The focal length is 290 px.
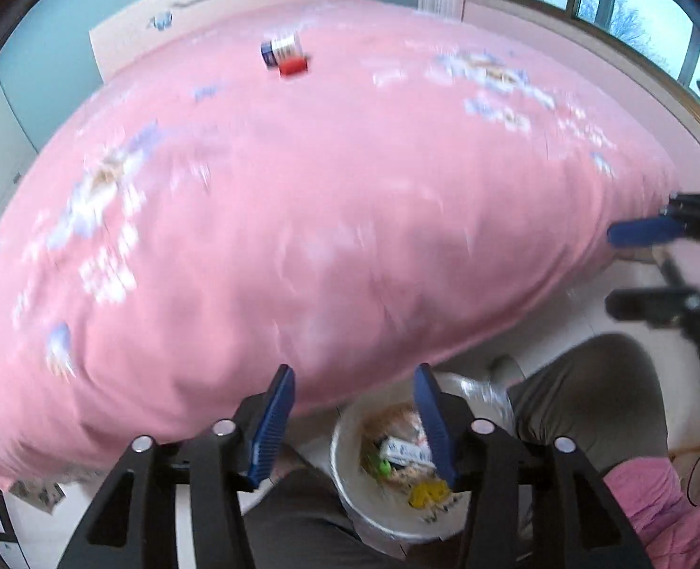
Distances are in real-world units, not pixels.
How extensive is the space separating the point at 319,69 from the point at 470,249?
353 millimetres

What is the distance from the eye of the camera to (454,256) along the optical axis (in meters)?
0.200

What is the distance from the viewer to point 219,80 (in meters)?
0.368

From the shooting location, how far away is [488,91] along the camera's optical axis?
28.2cm

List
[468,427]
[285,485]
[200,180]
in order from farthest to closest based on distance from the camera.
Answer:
[285,485] > [200,180] > [468,427]

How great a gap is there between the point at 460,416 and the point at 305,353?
0.130 meters

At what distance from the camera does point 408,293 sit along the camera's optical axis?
0.199 meters

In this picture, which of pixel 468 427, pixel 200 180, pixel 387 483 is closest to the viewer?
pixel 468 427

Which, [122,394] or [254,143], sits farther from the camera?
[254,143]

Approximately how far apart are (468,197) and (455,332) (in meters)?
0.120

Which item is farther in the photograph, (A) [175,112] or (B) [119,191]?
(A) [175,112]

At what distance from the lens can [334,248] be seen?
18.4cm

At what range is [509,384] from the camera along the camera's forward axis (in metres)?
0.585

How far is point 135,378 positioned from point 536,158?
388 mm

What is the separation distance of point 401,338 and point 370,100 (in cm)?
24.8

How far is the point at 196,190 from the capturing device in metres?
0.207

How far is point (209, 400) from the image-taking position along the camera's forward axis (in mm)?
179

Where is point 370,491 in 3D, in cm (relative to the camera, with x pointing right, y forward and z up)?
(3.2, 38.2, -33.3)

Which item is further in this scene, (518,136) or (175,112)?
(175,112)

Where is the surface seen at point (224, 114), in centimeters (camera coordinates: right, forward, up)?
(-15.4, 28.7, 21.0)

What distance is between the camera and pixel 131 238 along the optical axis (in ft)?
0.613

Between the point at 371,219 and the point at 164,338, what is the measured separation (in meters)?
0.162

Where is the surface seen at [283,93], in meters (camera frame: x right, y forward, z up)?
(-0.085, 0.303, 0.243)
